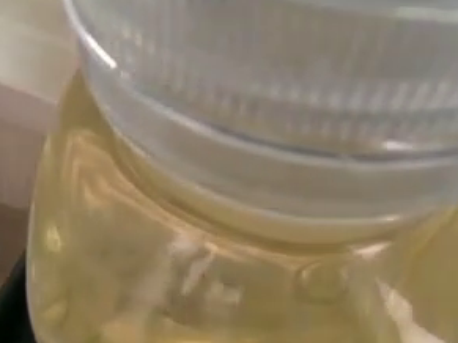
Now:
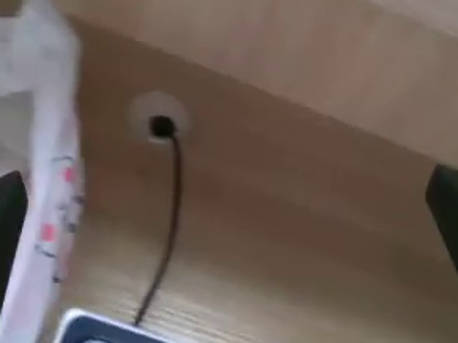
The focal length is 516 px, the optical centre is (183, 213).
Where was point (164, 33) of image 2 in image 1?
out of view
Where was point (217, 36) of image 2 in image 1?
[22, 183]
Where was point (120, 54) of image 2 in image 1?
out of view
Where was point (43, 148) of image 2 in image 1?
out of view
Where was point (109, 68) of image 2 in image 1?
out of view
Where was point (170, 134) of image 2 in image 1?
out of view
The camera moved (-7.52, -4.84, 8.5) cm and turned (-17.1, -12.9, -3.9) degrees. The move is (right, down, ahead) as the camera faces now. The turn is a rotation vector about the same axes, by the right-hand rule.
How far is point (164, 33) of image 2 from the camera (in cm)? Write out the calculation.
Same point in image 1: out of view, so can't triangulate
Depth by eye ≈ 50.3 cm
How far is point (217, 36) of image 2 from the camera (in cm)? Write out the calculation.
Same point in image 1: (22, 183)
Lens distortion: small
Without the rotation = (22, 183) rotated by (17.1, 12.9, 3.9) degrees = (145, 18)
Parallax in x = 145 - 217 = -72 px
Pixels from centre = 145 - 183 = -38 px
Depth = (focal length * move right - pixels from centre * move ahead) / parallax = (516 * (-7.52) - (-38) * 8.5) / (-72) = (-3880.32 - (-323)) / (-72) = -3557.32 / (-72) = 49.4 cm
